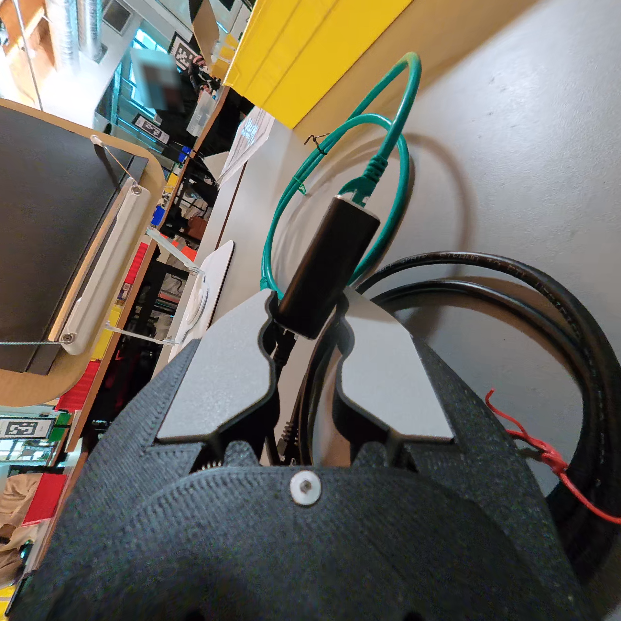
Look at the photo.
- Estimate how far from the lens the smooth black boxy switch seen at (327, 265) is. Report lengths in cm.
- Approximately 10.6 centimetres.
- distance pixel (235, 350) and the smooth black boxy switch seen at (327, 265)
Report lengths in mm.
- Approximately 49 millimetres.
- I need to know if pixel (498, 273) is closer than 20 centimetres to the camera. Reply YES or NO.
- YES.
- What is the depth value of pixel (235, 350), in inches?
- Approximately 3.5 inches.
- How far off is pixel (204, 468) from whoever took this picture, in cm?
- Approximately 6.0 centimetres.
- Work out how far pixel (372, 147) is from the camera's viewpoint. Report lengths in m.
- Approximately 0.215 metres.
